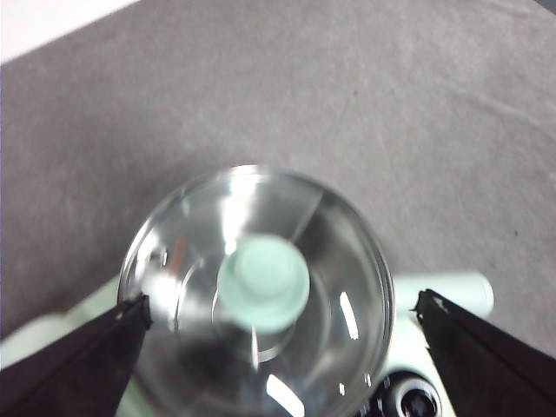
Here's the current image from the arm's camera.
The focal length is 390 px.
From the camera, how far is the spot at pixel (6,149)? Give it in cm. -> 40.6 cm
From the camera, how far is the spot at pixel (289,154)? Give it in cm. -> 44.4 cm
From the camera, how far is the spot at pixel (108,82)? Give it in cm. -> 45.6 cm
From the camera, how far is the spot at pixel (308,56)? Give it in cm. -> 51.3 cm
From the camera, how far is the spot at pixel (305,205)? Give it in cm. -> 25.7 cm
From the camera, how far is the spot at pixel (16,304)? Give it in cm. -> 34.1 cm
